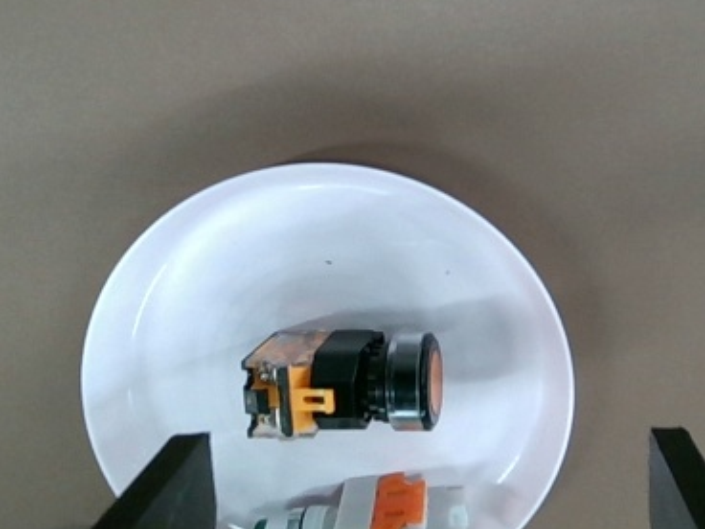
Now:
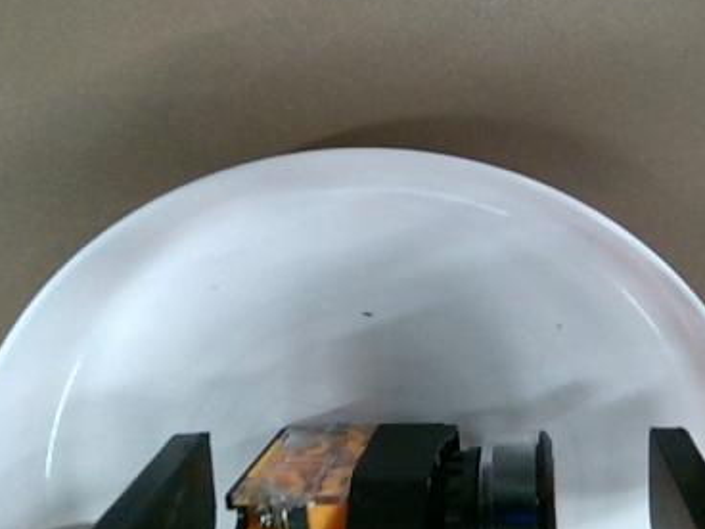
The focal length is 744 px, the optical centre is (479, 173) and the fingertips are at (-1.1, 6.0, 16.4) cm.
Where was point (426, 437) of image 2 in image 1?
[360, 336]
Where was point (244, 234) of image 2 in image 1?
[252, 211]
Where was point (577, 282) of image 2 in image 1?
[457, 244]
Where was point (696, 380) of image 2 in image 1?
[529, 310]
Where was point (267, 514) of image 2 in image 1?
[264, 373]
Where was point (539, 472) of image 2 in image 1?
[423, 354]
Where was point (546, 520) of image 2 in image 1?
[426, 383]
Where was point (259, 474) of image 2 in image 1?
[261, 353]
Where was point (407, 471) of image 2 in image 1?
[347, 351]
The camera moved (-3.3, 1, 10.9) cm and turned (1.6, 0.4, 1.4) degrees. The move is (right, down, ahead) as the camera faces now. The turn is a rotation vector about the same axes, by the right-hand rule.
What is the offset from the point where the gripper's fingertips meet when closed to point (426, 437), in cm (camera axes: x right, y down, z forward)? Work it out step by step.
Match in image 1: (360, 336)
Lens distortion: small
Corrected for the turn = (360, 336) rotated by (-1.6, -0.4, -1.4) degrees = (358, 361)
Parallax in y = 361 - 437 = -76 px
Pixels from centre = 361 - 173 = 188 px
Depth = (focal length * move down - pixels from centre * move ahead) / parallax = (744 * 1 - 188 * 10.9) / (-76) = (744 - 2049.2) / (-76) = -1305.2 / (-76) = 17.2 cm
Right of the camera = (x - centre x) * depth / focal length = (426 - 479) * 17.2 / 744 = -1.2 cm
Down from the camera = (y - centre y) * depth / focal length = (437 - 173) * 17.2 / 744 = 6.1 cm
From the fingertips = (right, down, depth) - fingertips = (-1.2, 6.1, 17.2) - (-1.1, 6.0, 16.4) = (-0.1, 0.1, 0.8) cm
Between the fingers? maybe
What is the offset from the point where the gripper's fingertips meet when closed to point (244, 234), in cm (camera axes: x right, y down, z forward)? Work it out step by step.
Match in image 1: (252, 211)
Lens distortion: small
Corrected for the turn = (252, 211) rotated by (-1.6, -0.4, -1.4) degrees = (247, 238)
Parallax in y = 238 - 234 = 4 px, too small to triangulate
Depth by eye ~ 16.9 cm
Right of the camera = (x - centre x) * depth / focal length = (244 - 479) * 16.9 / 744 = -5.3 cm
Down from the camera = (y - centre y) * depth / focal length = (234 - 173) * 16.9 / 744 = 1.4 cm
From the fingertips = (right, down, depth) - fingertips = (-5.3, 1.4, 16.9) - (-1.1, 6.0, 16.4) = (-4.2, -4.6, 0.5) cm
Between the fingers? no
